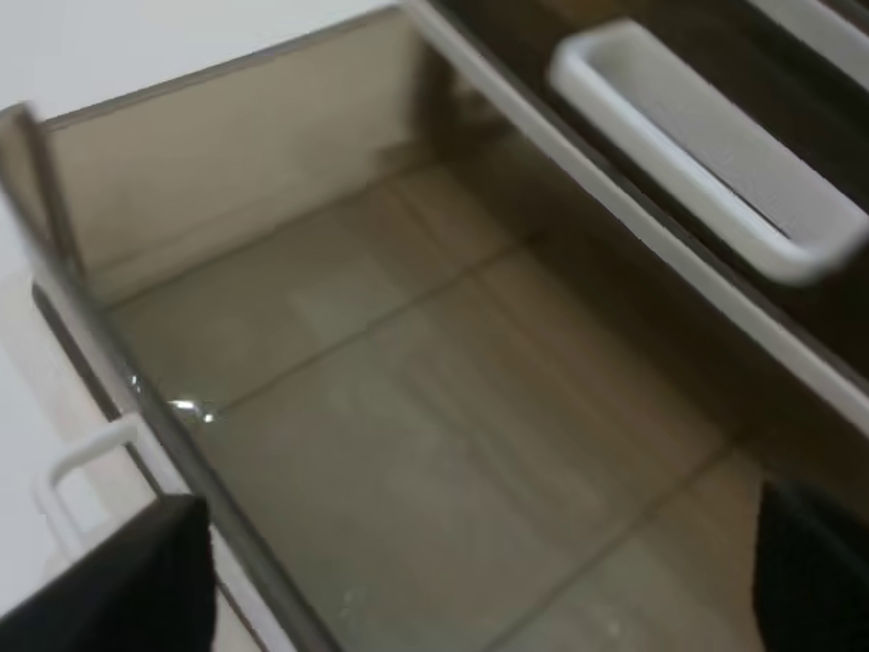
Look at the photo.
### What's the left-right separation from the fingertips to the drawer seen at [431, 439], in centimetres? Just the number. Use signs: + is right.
-1.4

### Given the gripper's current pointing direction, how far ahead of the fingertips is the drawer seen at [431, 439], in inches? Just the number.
8.2

